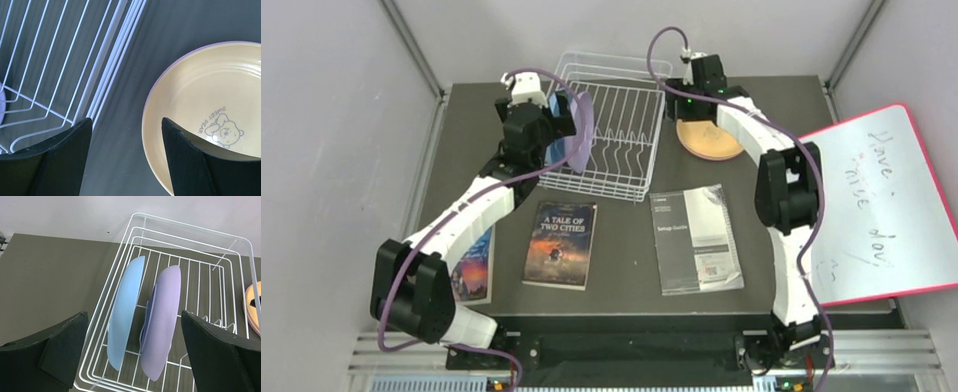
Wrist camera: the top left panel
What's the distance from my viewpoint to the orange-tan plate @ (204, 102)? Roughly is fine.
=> 0.20 metres
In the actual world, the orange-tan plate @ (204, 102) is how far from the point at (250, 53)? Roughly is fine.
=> 0.07 metres
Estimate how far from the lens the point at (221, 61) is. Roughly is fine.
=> 0.19 metres
